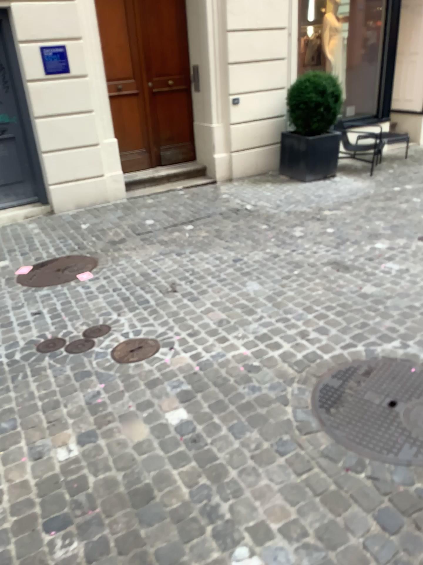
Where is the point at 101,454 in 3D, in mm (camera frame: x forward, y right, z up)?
(1988, -472, -769)

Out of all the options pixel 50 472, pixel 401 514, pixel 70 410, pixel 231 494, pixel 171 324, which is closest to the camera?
pixel 401 514

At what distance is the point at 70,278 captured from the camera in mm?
3969

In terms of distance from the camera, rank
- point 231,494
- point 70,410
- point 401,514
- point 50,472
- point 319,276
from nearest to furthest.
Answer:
point 401,514 < point 231,494 < point 50,472 < point 70,410 < point 319,276

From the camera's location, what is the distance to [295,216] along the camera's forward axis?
4.88m

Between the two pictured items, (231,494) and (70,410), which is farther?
(70,410)

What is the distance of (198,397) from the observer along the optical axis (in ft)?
7.50

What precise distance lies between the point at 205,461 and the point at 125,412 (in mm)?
527

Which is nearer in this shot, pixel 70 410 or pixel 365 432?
pixel 365 432

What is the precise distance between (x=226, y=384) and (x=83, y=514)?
0.91 meters

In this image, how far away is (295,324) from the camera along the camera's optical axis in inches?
111

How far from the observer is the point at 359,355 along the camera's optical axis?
2.45 metres

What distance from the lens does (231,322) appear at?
2.93m

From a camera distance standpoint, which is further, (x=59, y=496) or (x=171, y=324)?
(x=171, y=324)

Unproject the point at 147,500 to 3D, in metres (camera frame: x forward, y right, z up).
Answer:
(1.75, -0.24, -0.85)

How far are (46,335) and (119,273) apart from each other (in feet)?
3.33

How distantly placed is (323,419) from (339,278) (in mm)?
1530

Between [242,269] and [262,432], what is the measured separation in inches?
72.9

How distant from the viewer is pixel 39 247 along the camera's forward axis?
477cm

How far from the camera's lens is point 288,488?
1.73 metres

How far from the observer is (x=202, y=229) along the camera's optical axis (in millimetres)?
4734

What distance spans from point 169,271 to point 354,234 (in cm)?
175

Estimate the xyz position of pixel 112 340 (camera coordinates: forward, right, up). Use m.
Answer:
(2.91, -0.62, -0.40)
